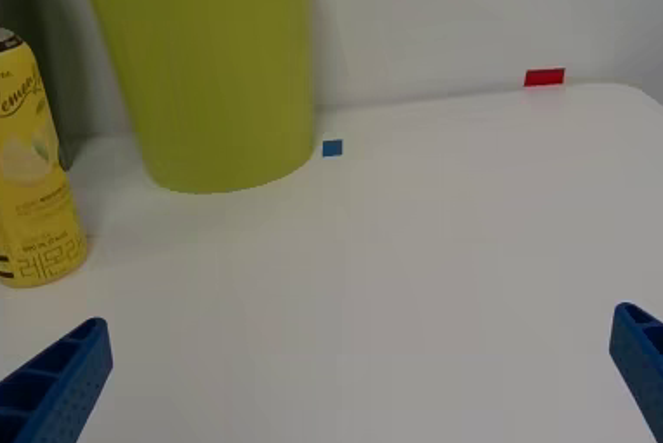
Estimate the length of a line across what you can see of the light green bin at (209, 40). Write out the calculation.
True size ~ 16.4 cm
Edge pixels: (113, 59), (310, 36)
Size in the image = sqrt((310 - 113)**2 + (59 - 36)**2) = 198 px
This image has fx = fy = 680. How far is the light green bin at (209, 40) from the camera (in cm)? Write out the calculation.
Distance = focal length * true size / size in the image = 680 * 16.4 / 198 = 56.3 cm
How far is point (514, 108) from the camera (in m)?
0.707
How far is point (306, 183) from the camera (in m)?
0.585
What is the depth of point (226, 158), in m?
0.570
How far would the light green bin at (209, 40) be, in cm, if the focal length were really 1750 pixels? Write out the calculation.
Distance = focal length * true size / size in the image = 1750 * 16.4 / 198 = 144.9 cm
